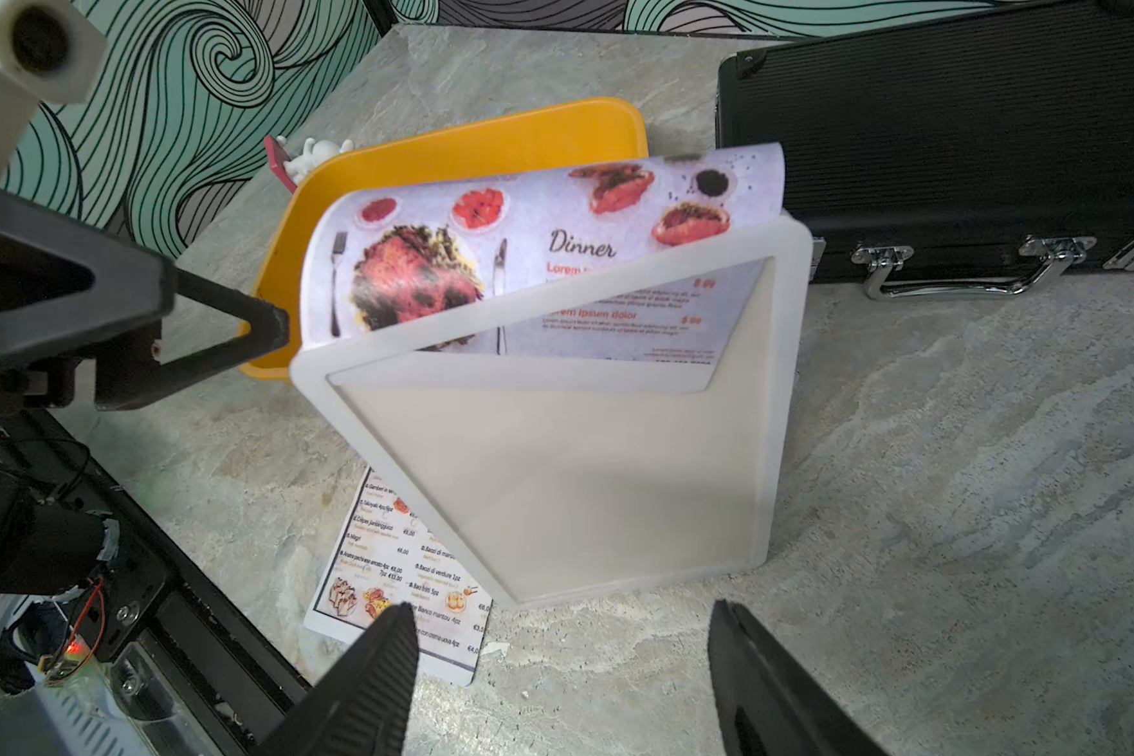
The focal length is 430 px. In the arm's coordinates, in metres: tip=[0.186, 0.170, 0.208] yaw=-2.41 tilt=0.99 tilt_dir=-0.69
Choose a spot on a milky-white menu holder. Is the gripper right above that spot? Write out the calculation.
Milky-white menu holder: at (582, 494)
Spot straight below the gripper: (622, 638)
Offset right in the image ≈ -0.006 m
Offset up in the image ≈ 0.053 m
Image right, in the arm's axes = (cos(yaw), sin(yaw)) = (cos(-2.41), sin(-2.41)) = (-0.744, -0.668)
Image up, in the arm's axes = (-sin(yaw), cos(yaw)) = (0.668, -0.744)
Move = offset right × image right + offset up × image up = -0.006 × (-0.744, -0.668) + 0.053 × (0.668, -0.744) = (0.040, -0.035) m
Target = tip + move = (0.186, 0.170) + (0.040, -0.035) = (0.226, 0.135) m
Length of the move = √(0.040² + (-0.035)²) = 0.053 m
Lined up (within 0.02 m)? 0.053 ≥ 0.02, so no
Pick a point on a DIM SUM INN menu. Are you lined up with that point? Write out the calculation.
DIM SUM INN menu: at (389, 564)
Spot straight below the gripper: (622, 638)
Offset right in the image ≈ -0.168 m
Offset up in the image ≈ 0.043 m
Image right, in the arm's axes = (cos(yaw), sin(yaw)) = (cos(-2.41), sin(-2.41)) = (-0.744, -0.668)
Image up, in the arm's axes = (-sin(yaw), cos(yaw)) = (0.668, -0.744)
Move = offset right × image right + offset up × image up = -0.168 × (-0.744, -0.668) + 0.043 × (0.668, -0.744) = (0.154, 0.080) m
Target = tip + move = (0.186, 0.170) + (0.154, 0.080) = (0.340, 0.250) m
Length of the move = √(0.154² + 0.080²) = 0.174 m
Lined up (within 0.02 m)? 0.174 ≥ 0.02, so no
